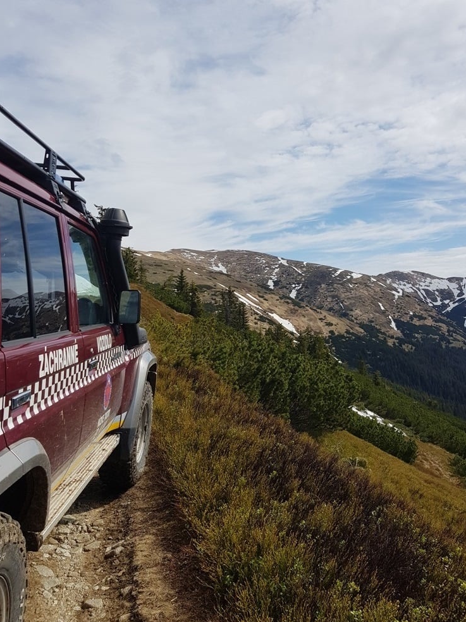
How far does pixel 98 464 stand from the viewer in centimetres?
343

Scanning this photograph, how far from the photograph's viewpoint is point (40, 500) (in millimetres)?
2428

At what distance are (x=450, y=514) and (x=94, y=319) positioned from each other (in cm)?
2216

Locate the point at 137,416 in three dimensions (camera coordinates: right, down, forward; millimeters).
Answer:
(-973, 1072, 4655)

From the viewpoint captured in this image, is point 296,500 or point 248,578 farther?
point 296,500

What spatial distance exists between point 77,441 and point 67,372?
601 millimetres

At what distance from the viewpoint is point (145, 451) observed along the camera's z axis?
5402 mm

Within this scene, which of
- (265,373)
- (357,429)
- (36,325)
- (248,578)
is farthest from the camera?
(357,429)

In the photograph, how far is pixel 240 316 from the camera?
219 ft

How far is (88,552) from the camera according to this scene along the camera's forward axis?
3.97m

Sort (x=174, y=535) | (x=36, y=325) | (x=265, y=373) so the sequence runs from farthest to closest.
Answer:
1. (x=265, y=373)
2. (x=174, y=535)
3. (x=36, y=325)

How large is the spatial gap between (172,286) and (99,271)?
6543 cm

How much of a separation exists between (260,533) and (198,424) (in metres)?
3.17

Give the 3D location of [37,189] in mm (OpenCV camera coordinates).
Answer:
(-1170, -727, 2720)

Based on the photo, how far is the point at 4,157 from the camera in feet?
7.72

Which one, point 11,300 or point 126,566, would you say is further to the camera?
point 126,566

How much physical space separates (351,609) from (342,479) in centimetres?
388

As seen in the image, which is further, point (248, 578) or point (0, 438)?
point (248, 578)

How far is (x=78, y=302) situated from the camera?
3273 mm

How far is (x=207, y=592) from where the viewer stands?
132 inches

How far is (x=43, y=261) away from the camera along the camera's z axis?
2.75 m

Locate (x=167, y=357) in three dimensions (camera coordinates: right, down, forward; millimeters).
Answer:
(-1827, 1304, 12665)

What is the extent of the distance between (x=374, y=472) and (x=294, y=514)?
870 inches
